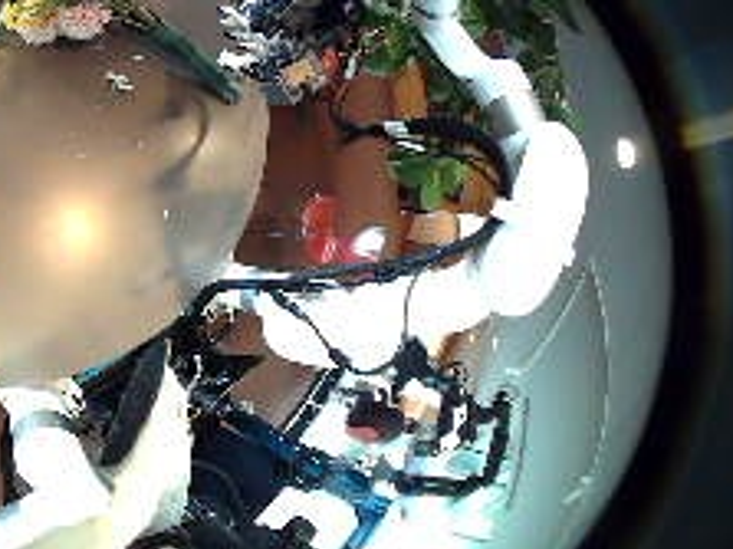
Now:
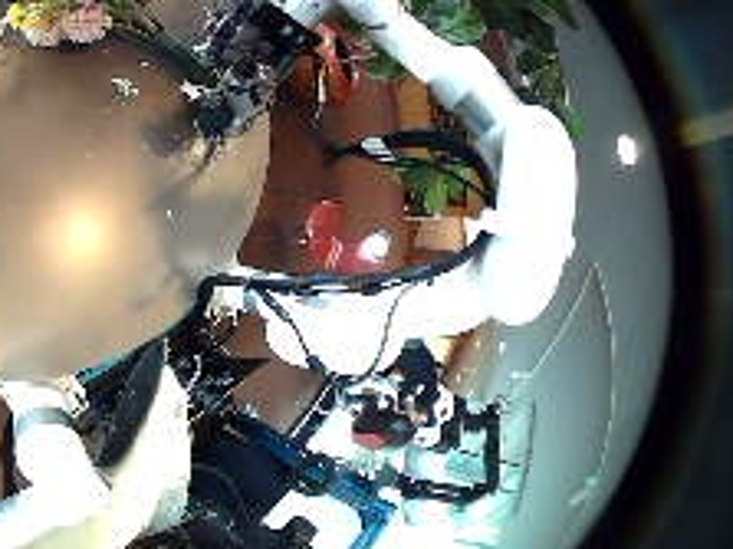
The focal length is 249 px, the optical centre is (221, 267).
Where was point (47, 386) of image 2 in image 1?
[45, 389]
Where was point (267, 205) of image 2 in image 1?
[263, 203]
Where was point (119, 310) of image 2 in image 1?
[117, 310]
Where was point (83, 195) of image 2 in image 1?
[80, 195]
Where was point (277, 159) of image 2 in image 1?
[273, 157]
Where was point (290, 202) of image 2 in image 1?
[285, 200]
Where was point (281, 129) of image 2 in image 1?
[279, 127]
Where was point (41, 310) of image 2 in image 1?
[38, 312]
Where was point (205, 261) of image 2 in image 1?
[204, 260]
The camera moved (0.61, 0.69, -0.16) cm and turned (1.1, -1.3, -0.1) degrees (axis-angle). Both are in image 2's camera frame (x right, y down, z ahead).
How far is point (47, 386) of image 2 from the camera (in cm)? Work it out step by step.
In image 1: (45, 389)
Lens distortion: too large to triangulate
Estimated depth ≈ 32.2 cm
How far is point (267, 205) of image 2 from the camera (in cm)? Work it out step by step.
In image 1: (263, 203)
Lens distortion: small
Without the rotation = (263, 203) rotated by (-1.1, 1.3, 0.1) degrees = (269, 208)
Shift in y = 208 − 205 = 3 px, too small to triangulate
Estimated depth ≈ 174.0 cm
